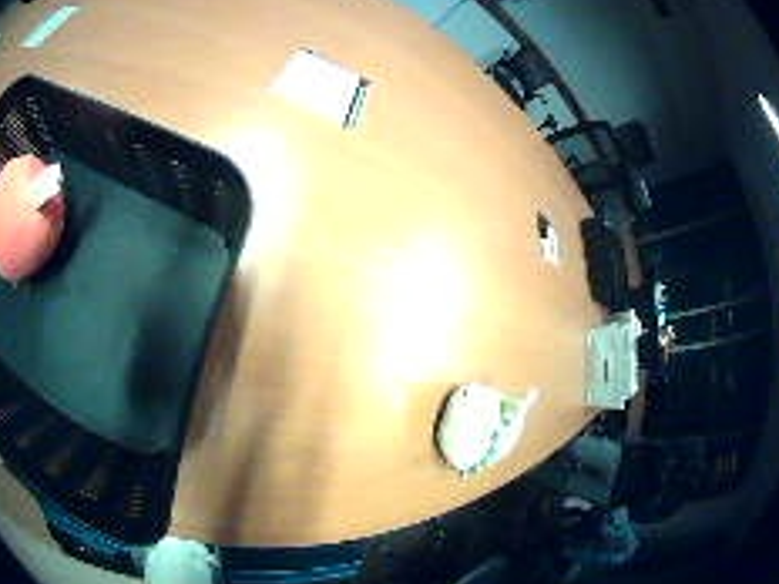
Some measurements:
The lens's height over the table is 300 mm.
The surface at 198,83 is 0 mm above the table.
